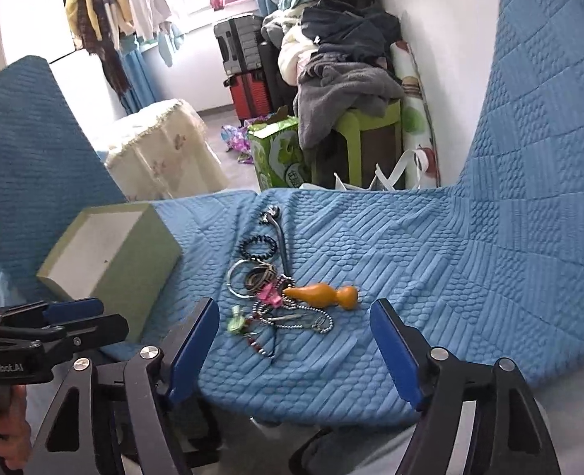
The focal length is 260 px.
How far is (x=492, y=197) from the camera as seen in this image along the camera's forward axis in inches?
10.64

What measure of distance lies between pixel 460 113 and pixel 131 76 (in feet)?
8.698

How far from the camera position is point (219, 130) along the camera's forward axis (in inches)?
73.43

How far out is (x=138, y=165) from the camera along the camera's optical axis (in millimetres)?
620

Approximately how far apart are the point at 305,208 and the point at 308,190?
4.5 centimetres

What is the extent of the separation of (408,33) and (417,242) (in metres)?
0.891

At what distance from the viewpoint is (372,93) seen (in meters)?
0.553

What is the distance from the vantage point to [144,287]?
31.3 centimetres

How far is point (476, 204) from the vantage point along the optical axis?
0.305 m

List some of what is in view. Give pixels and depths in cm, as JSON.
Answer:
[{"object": "cloth-covered table", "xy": [161, 149], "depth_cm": 71.2}, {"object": "gourd", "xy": [323, 294], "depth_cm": 28.9}]

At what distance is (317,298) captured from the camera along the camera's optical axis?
0.290 metres

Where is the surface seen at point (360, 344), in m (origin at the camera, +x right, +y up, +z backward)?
(0.077, -0.120, -0.261)

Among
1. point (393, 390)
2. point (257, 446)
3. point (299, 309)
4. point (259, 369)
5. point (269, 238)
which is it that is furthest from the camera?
point (257, 446)

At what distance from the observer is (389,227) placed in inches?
14.51

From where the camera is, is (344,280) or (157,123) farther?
(157,123)

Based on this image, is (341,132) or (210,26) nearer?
(341,132)

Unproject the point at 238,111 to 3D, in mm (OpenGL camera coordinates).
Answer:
(-376, 886, -1612)

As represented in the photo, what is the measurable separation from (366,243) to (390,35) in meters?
0.948
